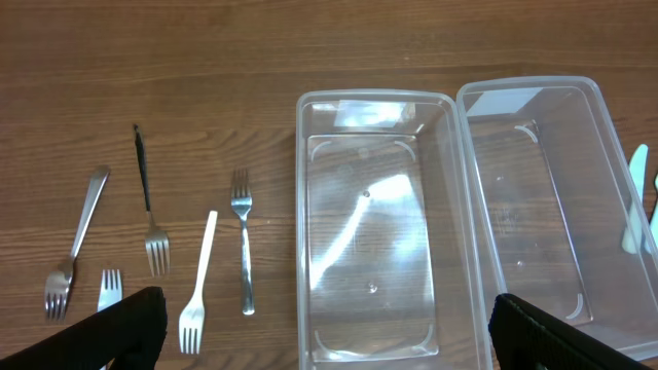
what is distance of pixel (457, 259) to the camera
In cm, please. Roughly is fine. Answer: around 44cm
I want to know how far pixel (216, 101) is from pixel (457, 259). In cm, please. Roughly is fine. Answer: around 39cm
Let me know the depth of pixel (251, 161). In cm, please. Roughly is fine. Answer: around 45cm
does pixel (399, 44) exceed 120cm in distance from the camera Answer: nope
